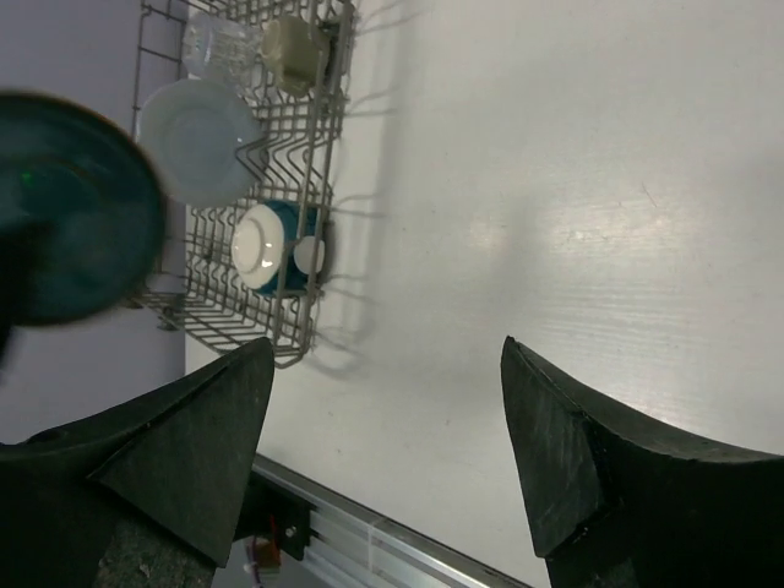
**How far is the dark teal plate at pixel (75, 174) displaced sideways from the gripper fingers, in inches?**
Left: 7.5 inches

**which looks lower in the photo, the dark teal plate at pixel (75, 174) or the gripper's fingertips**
The gripper's fingertips

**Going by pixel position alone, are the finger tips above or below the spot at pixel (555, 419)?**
Above

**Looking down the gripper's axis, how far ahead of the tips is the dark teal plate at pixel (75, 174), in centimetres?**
Around 15.3 centimetres

